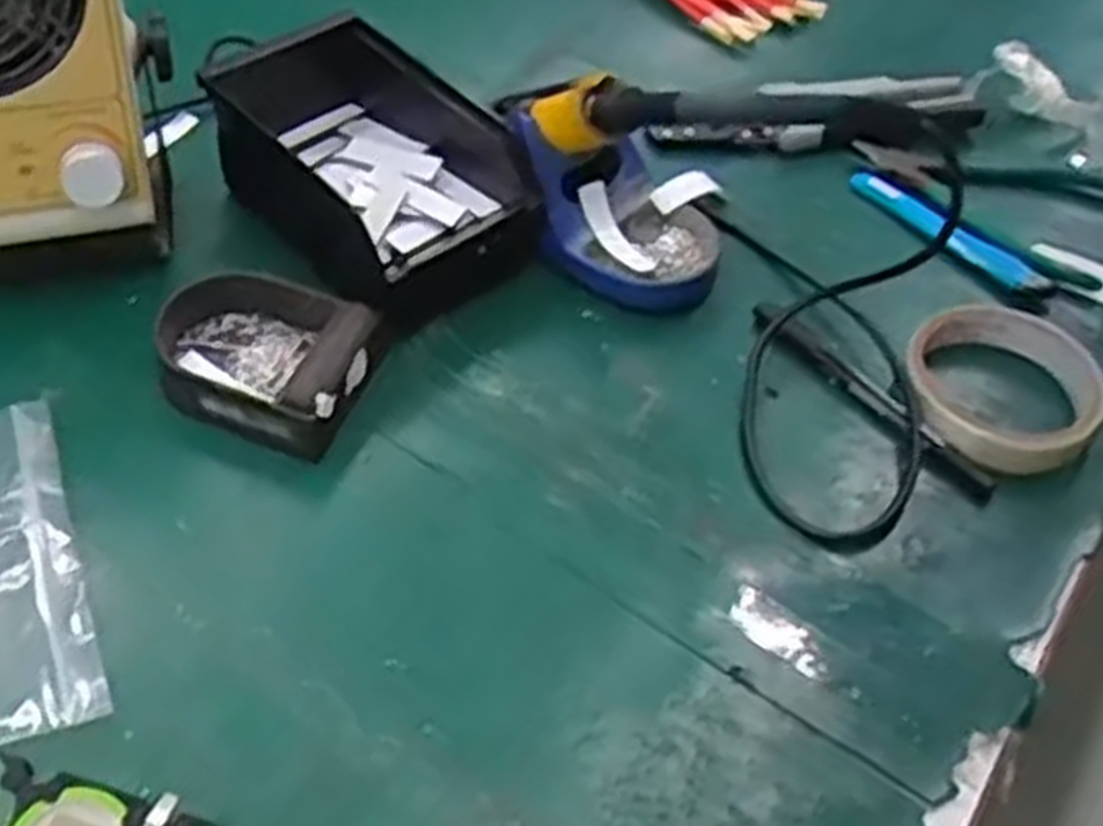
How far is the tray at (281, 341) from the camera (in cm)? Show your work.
Edges: (159, 313), (363, 389)
Real size across the view ≈ 10.3 cm
Size in the image = √((363 − 159)² + (389 − 313)²) = 218 px
Focal length ≈ 1240 px
Distance = focal length × real size / size in the image = 1240 × 10.3 / 218 = 58.6 cm
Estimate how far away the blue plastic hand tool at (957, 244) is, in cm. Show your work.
Edges: (852, 173), (1046, 295)
Real size across the view ≈ 12.6 cm
Size in the image = √((1046 − 852)² + (295 − 173)²) = 229 px
Distance = focal length × real size / size in the image = 1240 × 12.6 / 229 = 68.2 cm
